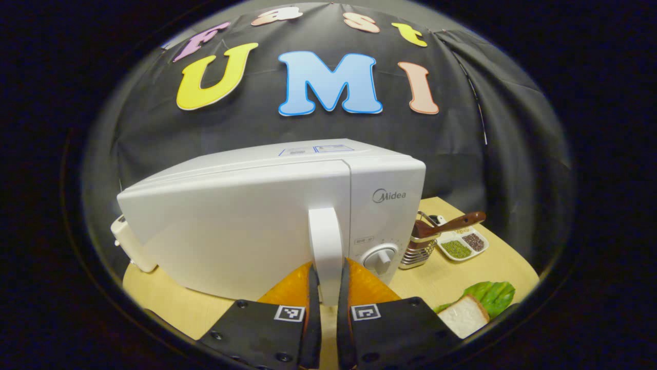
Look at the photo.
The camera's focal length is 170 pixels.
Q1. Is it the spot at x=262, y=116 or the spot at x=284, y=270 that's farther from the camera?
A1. spot at x=262, y=116

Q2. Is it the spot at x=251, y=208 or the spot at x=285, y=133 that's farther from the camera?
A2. spot at x=285, y=133

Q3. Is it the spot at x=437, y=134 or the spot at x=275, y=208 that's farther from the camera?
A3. spot at x=437, y=134

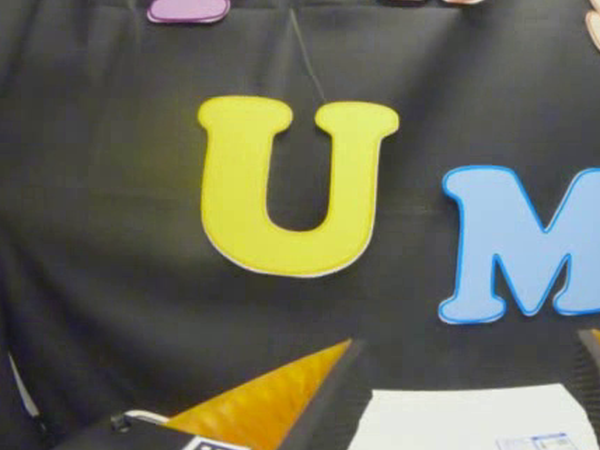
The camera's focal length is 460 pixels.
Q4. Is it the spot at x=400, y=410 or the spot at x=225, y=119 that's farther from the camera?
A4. spot at x=225, y=119

